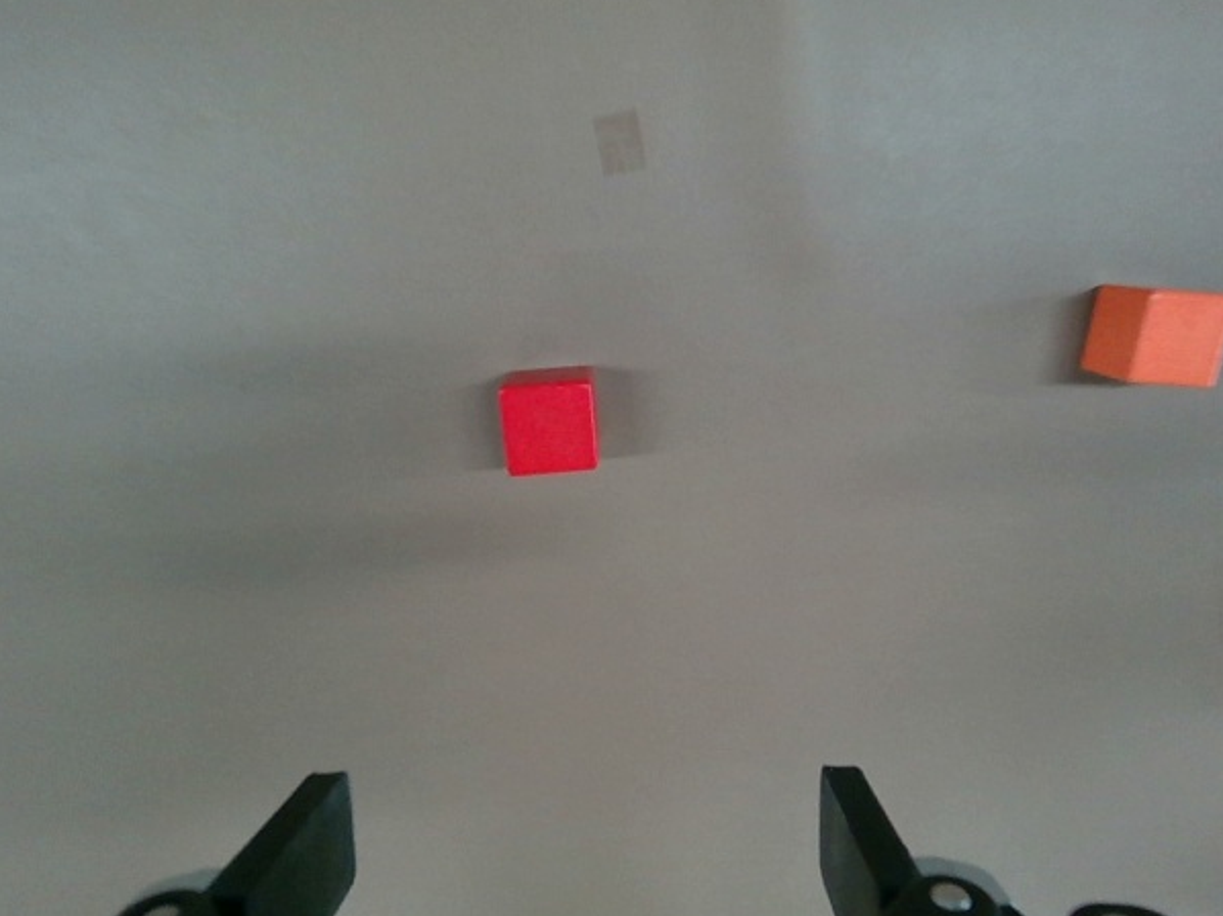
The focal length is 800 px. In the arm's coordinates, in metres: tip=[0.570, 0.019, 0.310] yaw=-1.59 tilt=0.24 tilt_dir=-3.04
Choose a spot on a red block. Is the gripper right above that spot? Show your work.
Red block: pixel (549, 426)
Spot straight below the gripper: (605, 417)
Offset right in the picture ≈ -0.029 m
Offset up in the picture ≈ 0.006 m
Picture right, in the arm's axes = (cos(yaw), sin(yaw)) = (cos(-1.59), sin(-1.59)) = (-0.019, -1.000)
Picture up, in the arm's axes = (-sin(yaw), cos(yaw)) = (1.000, -0.019)
Move = offset right * picture right + offset up * picture up = -0.029 * (-0.019, -1.000) + 0.006 * (1.000, -0.019) = (0.007, 0.029) m
New position = tip + move = (0.570, 0.019) + (0.007, 0.029) = (0.577, 0.048) m
Distance to move = sqrt(0.007^2 + 0.029^2) = 0.030 m
Lined up (within 0.02 m)? 0.030 >= 0.02, so no
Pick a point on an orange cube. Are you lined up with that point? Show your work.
Orange cube: pixel (1158, 334)
Spot straight below the gripper: (605, 417)
Offset right in the picture ≈ 0.295 m
Offset up in the picture ≈ 0.049 m
Picture right, in the arm's axes = (cos(yaw), sin(yaw)) = (cos(-1.59), sin(-1.59)) = (-0.019, -1.000)
Picture up, in the arm's axes = (-sin(yaw), cos(yaw)) = (1.000, -0.019)
Move = offset right * picture right + offset up * picture up = 0.295 * (-0.019, -1.000) + 0.049 * (1.000, -0.019) = (0.043, -0.296) m
New position = tip + move = (0.570, 0.019) + (0.043, -0.296) = (0.613, -0.277) m
Distance to move = sqrt(0.043^2 + (-0.296)^2) = 0.299 m
Lined up (within 0.02 m)? 0.299 >= 0.02, so no
